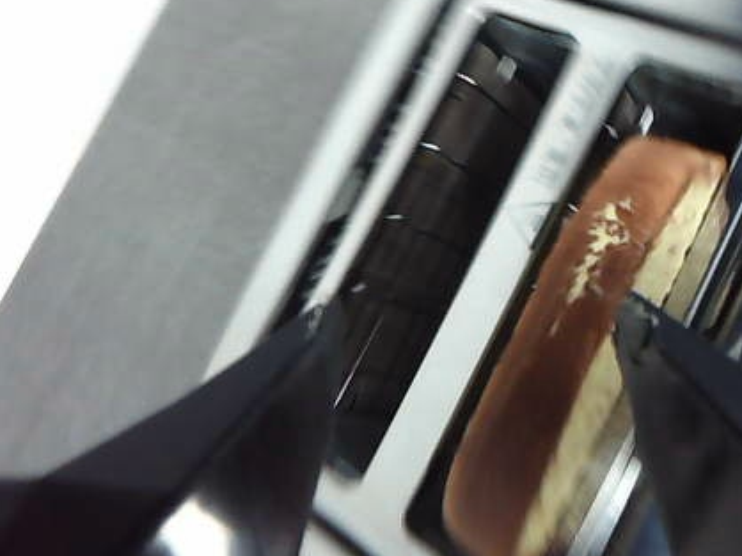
With respect to the gripper tips, the lateral displacement of the toaster is 0.032 m right.
Measured left/right from the fingertips, the bread sits 0.015 m right.
The bread lies at roughly 0.170 m from the camera.
